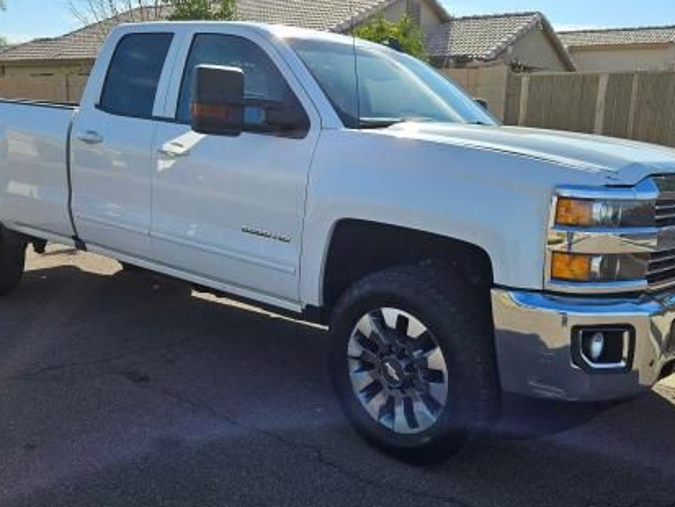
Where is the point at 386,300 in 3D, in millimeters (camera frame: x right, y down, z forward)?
(223, 212, 3545)

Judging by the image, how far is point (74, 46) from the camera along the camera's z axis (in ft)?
111

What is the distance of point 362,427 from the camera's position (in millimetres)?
3770

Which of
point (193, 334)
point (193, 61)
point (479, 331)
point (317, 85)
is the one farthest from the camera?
point (193, 334)

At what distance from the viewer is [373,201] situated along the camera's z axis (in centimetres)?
356

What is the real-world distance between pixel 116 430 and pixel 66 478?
513 mm

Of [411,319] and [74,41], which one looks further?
[74,41]

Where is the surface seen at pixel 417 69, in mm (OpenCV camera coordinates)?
(506, -1156, 4963)

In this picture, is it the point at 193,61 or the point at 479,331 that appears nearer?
the point at 479,331

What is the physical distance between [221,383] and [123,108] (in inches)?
72.4

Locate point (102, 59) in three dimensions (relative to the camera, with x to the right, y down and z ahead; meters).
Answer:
(-1.55, -1.28, 5.32)

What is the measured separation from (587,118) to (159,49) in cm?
552

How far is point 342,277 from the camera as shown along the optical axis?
398 centimetres

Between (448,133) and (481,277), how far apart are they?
2.36ft

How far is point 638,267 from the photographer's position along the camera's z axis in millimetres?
3164

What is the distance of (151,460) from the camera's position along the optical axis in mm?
3648

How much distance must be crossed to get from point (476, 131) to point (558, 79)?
5.73m

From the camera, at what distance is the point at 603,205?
3.06 m

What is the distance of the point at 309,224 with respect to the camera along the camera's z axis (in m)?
3.85

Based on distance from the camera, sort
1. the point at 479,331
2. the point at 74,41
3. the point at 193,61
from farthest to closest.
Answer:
the point at 74,41, the point at 193,61, the point at 479,331

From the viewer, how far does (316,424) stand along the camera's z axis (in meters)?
4.11

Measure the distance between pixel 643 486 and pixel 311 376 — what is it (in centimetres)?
206

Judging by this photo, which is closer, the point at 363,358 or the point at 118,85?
the point at 363,358
